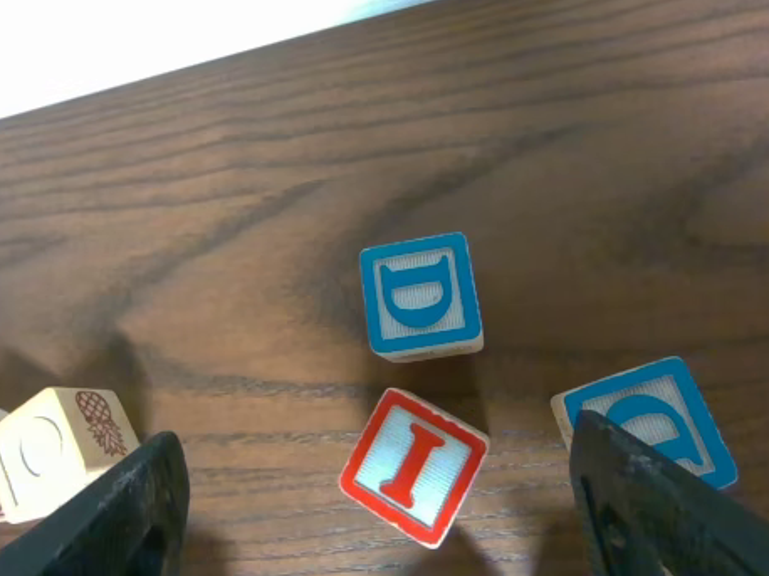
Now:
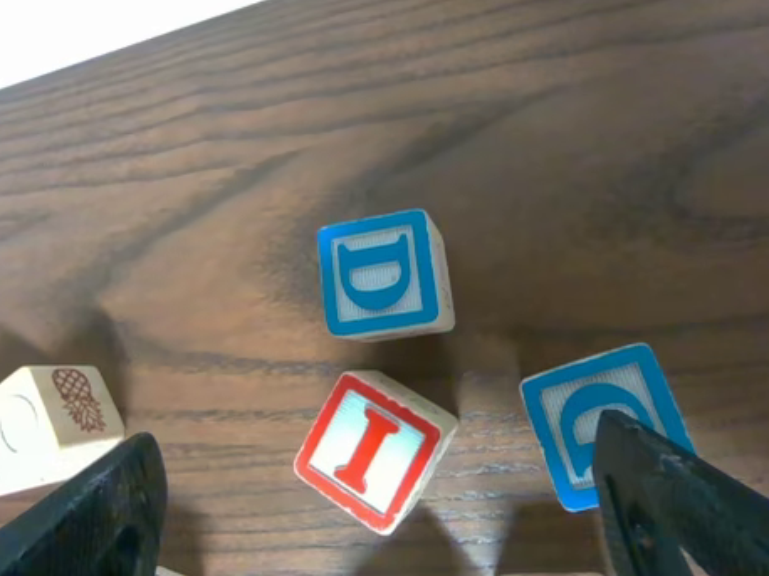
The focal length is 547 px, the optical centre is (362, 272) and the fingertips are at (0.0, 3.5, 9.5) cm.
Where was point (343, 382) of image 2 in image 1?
[387, 397]
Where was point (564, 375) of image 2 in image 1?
[604, 387]
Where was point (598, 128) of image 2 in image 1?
[613, 164]
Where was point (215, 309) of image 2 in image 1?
[242, 332]
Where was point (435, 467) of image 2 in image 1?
[474, 483]
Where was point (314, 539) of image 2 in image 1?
[345, 563]
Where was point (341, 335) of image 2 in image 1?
[383, 352]
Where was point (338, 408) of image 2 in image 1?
[383, 424]
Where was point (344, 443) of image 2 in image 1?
[389, 458]
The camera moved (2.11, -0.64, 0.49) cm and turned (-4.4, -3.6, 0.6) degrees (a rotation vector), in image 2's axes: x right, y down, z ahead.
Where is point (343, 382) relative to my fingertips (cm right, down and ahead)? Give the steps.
In image 1: (387, 397)
Lens distortion: small
With the camera's turn undone = (387, 397) rotated by (4.4, 3.6, -0.6) degrees = (422, 354)
Parallax in x = 422 − 343 = 79 px
Pixels from centre = 422 − 362 = 60 px
Depth = (focal length × move right − pixels from centre × move ahead) ÷ parallax = (547 × 2.11 − 60 × 0.49) ÷ 79 = (1154.17 − 29.4) ÷ 79 = 1124.77 ÷ 79 = 14.2 cm
Right of the camera = (x − centre x) × depth ÷ focal length = (343 − 362) × 14.2 ÷ 547 = -0.5 cm
Down from the camera = (y − centre y) × depth ÷ focal length = (382 − 272) × 14.2 ÷ 547 = 2.9 cm
From the fingertips = (right, down, depth) − fingertips = (-0.5, 2.9, 14.2) − (0.0, 3.5, 9.5) = (-0.5, -0.6, 4.7) cm
Would closing now pinch that exact spot? no
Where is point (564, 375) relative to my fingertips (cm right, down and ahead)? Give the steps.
In image 1: (604, 387)
Lens distortion: small
With the camera's turn undone = (604, 387) rotated by (4.4, 3.6, -0.6) degrees = (644, 344)
Parallax in x = 644 − 564 = 80 px
Pixels from centre = 644 − 362 = 282 px
Depth = (focal length × move right − pixels from centre × move ahead) ÷ parallax = (547 × 2.11 − 282 × 0.49) ÷ 80 = (1154.17 − 138.18) ÷ 80 = 1015.99 ÷ 80 = 12.7 cm
Right of the camera = (x − centre x) × depth ÷ focal length = (564 − 362) × 12.7 ÷ 547 = 4.7 cm
Down from the camera = (y − centre y) × depth ÷ focal length = (375 − 272) × 12.7 ÷ 547 = 2.4 cm
From the fingertips = (right, down, depth) − fingertips = (4.7, 2.4, 12.7) − (0.0, 3.5, 9.5) = (4.7, -1.1, 3.2) cm
Would closing now pinch that exact spot? no
